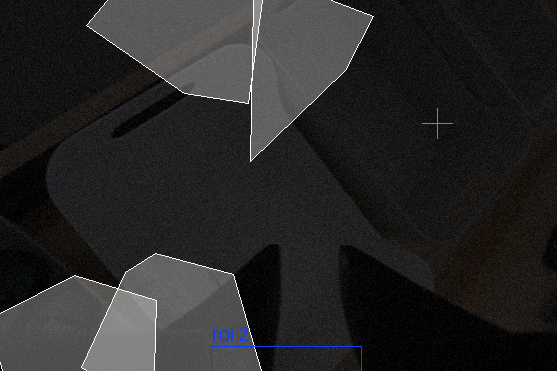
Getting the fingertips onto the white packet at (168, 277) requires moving 6.4 cm to the left, 3.8 cm down and 5.3 cm forward.
